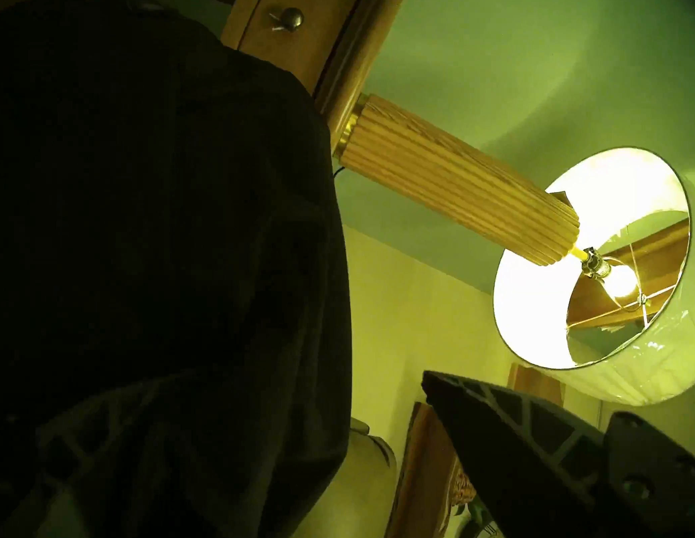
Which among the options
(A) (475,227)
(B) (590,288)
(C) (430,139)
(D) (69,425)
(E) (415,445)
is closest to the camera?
(D) (69,425)

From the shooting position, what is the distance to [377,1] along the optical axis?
0.246m

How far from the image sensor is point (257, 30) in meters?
0.258

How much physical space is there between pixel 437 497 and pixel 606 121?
1.178 meters

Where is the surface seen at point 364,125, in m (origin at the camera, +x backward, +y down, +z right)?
(-0.472, -0.208, 0.026)

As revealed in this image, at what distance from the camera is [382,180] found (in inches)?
20.60

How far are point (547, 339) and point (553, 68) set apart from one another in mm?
602

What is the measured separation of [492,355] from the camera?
4.858 ft

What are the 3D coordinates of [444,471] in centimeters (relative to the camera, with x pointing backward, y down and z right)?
(-103.2, 68.4, 33.6)

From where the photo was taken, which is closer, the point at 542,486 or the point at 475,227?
the point at 542,486

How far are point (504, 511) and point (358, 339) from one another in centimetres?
123.8

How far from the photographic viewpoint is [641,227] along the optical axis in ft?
2.784

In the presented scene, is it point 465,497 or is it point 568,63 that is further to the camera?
point 465,497

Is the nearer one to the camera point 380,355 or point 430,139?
point 430,139

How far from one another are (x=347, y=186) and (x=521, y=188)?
76.5 cm

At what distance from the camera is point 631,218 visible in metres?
0.731

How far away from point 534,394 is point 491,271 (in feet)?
1.874

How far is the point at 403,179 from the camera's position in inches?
20.08

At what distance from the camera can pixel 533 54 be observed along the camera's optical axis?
62.1 cm

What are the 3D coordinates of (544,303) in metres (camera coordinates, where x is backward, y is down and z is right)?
(-0.811, 0.084, 0.502)

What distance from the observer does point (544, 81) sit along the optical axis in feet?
2.174

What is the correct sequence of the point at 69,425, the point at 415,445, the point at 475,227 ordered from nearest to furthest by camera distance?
the point at 69,425 → the point at 475,227 → the point at 415,445

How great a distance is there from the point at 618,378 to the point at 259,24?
0.674 m
